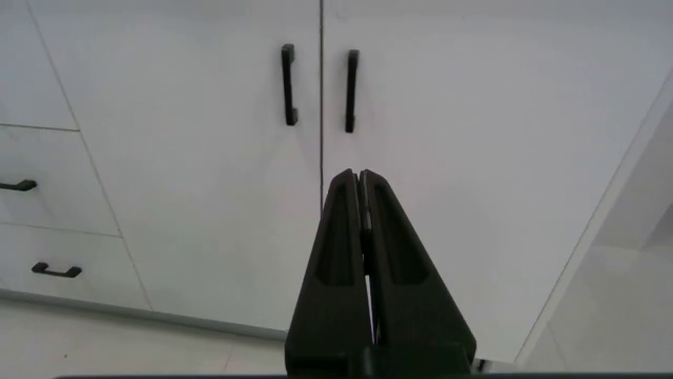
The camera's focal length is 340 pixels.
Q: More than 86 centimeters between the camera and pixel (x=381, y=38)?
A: No
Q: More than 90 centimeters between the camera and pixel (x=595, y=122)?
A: No
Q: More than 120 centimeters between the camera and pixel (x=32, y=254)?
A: No
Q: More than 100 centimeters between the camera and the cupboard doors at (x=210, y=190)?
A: No
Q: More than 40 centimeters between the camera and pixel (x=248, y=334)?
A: Yes
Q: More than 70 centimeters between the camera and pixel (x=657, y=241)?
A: Yes
